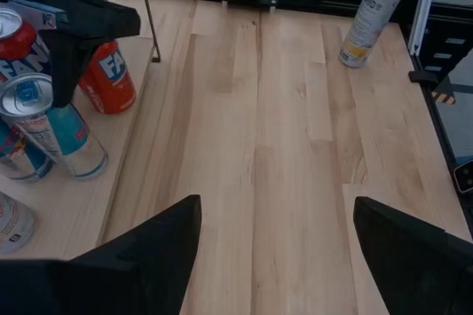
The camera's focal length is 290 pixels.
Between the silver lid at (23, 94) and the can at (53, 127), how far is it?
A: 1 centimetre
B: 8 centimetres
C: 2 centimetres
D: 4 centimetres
D
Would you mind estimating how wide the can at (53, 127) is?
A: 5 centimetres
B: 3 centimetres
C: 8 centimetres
A
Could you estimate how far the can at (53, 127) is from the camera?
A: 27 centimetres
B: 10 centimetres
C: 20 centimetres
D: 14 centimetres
A
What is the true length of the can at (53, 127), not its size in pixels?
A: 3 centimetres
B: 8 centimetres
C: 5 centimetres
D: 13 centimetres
D
